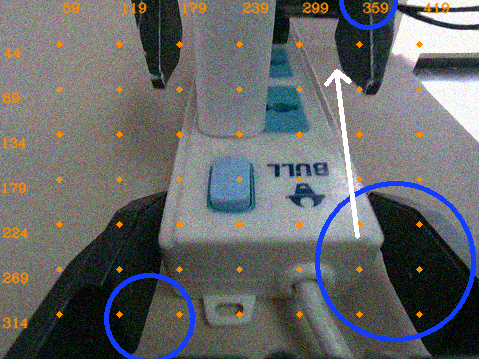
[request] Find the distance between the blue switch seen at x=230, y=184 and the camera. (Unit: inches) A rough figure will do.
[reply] 3 inches
